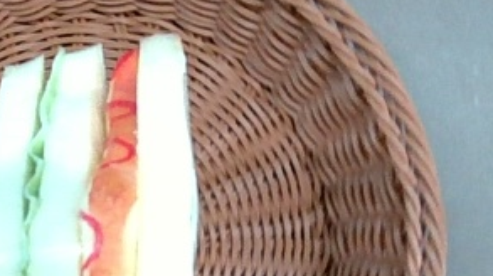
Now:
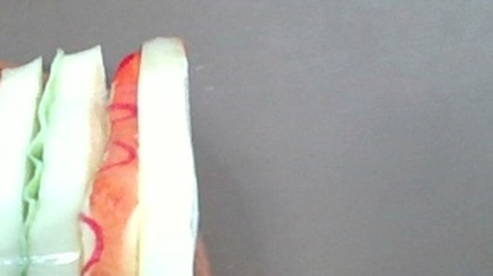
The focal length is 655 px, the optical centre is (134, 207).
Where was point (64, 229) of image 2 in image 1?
moved
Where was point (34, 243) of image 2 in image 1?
moved
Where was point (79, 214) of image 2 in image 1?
moved
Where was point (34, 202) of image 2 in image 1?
moved
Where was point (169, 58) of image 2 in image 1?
moved
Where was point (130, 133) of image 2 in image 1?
moved
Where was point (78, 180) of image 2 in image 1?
moved
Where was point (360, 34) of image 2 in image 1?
out of view
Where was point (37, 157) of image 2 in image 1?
moved
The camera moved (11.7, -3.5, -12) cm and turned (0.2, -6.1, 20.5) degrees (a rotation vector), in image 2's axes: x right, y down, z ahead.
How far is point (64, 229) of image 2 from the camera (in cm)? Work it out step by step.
Same point in image 1: it moved, so can't triangulate
Depth ≈ 13.6 cm
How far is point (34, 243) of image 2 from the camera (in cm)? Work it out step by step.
Same point in image 1: it moved, so can't triangulate
Depth ≈ 13.5 cm
